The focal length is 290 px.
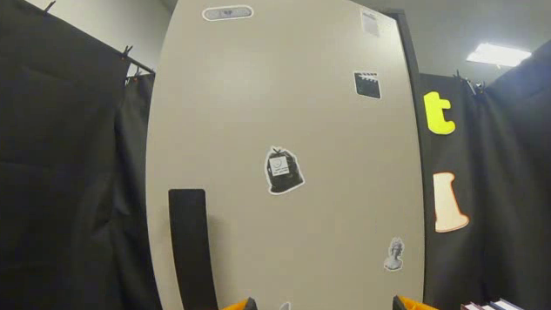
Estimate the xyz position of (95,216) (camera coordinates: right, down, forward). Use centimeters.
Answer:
(-64.4, 21.9, 81.1)

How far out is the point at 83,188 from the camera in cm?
79.5

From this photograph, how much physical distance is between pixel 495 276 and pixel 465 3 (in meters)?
2.602

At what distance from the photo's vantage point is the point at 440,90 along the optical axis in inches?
50.14

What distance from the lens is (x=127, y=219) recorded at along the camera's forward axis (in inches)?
36.84

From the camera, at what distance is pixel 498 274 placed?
2.514 feet

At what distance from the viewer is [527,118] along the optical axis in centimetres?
81.2

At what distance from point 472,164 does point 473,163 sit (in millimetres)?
13

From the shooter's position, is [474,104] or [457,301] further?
[474,104]

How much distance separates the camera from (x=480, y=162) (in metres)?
1.049

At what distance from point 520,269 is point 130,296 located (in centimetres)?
150.5

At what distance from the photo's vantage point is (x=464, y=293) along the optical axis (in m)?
0.819

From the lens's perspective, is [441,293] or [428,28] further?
[428,28]

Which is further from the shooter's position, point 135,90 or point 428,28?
point 428,28

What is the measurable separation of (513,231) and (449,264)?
1.048ft

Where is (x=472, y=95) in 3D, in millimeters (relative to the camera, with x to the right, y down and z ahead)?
(1071, -410, 1242)

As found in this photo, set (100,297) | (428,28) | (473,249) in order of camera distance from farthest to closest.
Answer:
1. (428,28)
2. (473,249)
3. (100,297)

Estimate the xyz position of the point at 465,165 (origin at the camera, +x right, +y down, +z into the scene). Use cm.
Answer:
(86.6, 3.7, 106.9)

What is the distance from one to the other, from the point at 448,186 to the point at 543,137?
501 mm

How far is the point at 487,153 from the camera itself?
1028 mm

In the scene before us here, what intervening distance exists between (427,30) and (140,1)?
2.741 metres

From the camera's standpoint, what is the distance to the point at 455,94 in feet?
4.123

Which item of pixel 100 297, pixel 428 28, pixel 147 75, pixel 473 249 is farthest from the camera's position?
pixel 428 28
